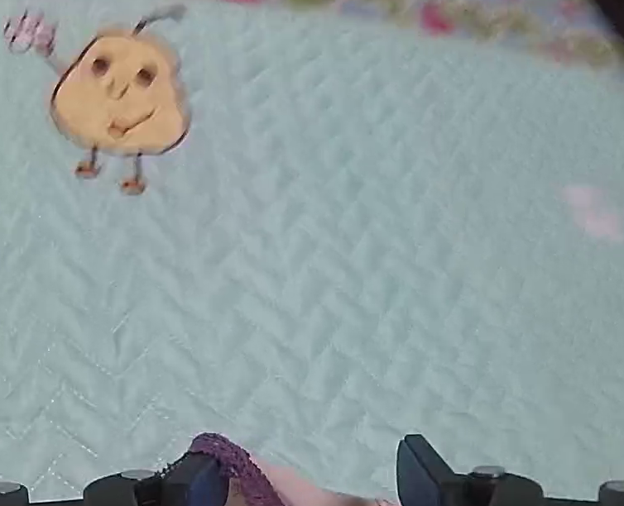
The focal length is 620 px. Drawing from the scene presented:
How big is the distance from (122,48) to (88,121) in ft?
0.201

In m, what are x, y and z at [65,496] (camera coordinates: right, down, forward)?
(-0.088, 0.085, 0.193)

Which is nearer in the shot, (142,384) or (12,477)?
(12,477)

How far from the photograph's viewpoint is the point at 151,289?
252 mm

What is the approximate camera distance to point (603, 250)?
0.393m

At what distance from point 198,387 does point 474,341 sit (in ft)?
0.477

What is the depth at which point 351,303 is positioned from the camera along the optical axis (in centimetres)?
28.7

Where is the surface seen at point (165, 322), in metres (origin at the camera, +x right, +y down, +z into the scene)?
(-0.060, 0.028, 0.246)

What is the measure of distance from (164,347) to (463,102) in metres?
0.282

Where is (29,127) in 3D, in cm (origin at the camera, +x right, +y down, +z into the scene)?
(-13.5, -6.2, 26.9)

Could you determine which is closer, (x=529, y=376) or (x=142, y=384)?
(x=142, y=384)

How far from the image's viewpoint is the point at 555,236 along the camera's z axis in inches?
14.93

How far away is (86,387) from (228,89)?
18.6 cm

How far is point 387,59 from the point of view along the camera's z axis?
0.408 meters

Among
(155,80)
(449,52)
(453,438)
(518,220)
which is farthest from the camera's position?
(449,52)

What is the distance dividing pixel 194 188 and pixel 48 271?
83mm

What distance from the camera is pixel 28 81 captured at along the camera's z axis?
0.931 feet

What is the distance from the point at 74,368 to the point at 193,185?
10.7 centimetres

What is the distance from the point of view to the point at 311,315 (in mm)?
276

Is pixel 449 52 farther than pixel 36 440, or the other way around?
pixel 449 52

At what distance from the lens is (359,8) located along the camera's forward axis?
0.438 metres

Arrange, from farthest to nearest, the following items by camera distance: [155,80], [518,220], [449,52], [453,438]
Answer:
[449,52] → [518,220] → [155,80] → [453,438]

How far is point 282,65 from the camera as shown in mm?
363
